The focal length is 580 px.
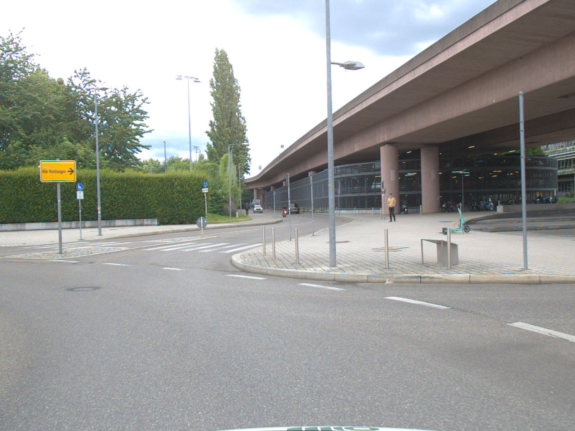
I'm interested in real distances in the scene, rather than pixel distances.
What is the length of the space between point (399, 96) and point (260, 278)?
40.0 meters

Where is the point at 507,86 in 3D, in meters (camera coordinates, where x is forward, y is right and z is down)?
(38.47, 14.77, -8.24)

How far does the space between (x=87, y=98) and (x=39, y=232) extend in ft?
39.2

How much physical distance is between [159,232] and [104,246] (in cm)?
972

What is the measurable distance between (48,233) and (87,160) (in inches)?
340

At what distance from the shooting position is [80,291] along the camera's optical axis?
41.6 ft

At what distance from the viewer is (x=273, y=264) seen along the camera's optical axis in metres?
16.0

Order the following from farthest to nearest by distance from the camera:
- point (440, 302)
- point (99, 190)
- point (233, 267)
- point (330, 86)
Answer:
point (99, 190) > point (233, 267) > point (330, 86) > point (440, 302)

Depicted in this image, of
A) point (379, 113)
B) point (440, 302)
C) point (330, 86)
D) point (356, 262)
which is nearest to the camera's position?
point (440, 302)

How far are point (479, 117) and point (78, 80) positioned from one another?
32298mm

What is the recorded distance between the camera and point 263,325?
8.03m

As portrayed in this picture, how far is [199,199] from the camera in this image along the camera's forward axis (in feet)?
154

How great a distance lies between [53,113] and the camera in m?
46.4

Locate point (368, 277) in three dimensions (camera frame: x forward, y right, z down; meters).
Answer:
(12.93, 1.81, 1.33)

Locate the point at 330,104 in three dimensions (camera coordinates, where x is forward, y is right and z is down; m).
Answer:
(14.56, 1.08, -2.66)

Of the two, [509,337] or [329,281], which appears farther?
[329,281]

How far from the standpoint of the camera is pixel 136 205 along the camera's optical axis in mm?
44078

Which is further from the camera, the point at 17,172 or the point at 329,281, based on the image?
the point at 17,172

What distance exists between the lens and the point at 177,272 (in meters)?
16.3

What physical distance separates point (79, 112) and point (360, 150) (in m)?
37.6

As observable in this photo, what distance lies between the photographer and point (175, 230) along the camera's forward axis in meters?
39.0

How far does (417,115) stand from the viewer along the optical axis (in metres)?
54.2
